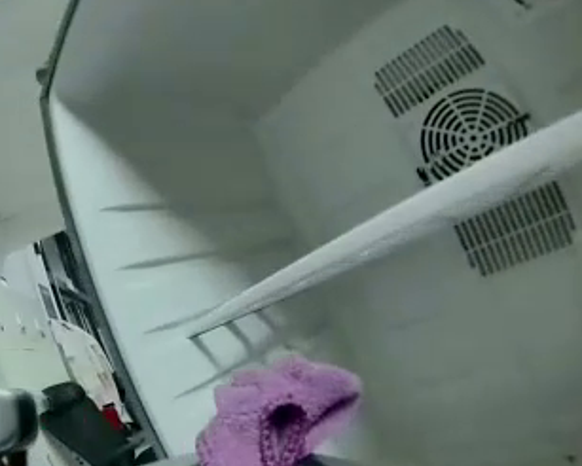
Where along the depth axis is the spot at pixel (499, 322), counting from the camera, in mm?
Approx. 201 mm
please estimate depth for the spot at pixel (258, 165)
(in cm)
Approx. 28.9 cm
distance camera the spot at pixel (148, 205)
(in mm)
Approx. 178 mm
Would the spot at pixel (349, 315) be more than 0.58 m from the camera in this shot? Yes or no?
No
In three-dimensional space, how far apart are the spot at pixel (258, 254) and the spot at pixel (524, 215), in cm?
Approx. 21.0 cm
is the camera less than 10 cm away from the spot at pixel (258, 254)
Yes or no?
No
